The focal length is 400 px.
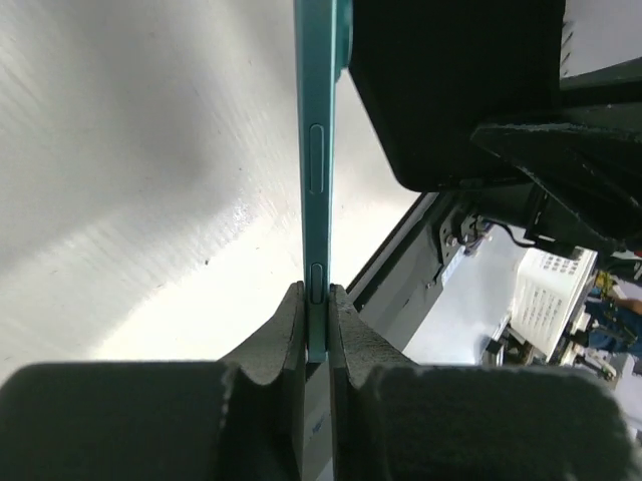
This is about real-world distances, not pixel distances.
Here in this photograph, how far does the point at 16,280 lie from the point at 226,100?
0.376ft

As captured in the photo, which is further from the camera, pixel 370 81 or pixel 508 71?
pixel 370 81

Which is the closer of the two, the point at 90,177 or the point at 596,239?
the point at 90,177

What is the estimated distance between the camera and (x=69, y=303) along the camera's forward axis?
0.16 meters

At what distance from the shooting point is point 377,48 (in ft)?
0.51

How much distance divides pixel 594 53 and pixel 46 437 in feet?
2.41

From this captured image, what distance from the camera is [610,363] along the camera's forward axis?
9.484 ft

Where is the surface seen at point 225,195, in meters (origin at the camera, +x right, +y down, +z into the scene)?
(-0.051, -0.026, 0.205)

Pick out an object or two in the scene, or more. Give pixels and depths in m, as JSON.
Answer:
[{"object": "teal phone case", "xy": [314, 150], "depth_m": 0.086}]

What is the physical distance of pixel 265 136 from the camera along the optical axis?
0.693 ft

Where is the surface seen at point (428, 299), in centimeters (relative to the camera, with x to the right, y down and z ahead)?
(12.3, 6.1, 46.1)

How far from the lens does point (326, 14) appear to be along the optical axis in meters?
0.07

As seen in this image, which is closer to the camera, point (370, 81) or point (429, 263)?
point (370, 81)

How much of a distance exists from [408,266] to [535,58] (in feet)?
0.89

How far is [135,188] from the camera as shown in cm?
16.8

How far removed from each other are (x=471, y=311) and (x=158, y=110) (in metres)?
0.58

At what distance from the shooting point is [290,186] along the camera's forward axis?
0.781 ft

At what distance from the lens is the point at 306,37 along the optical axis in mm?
73
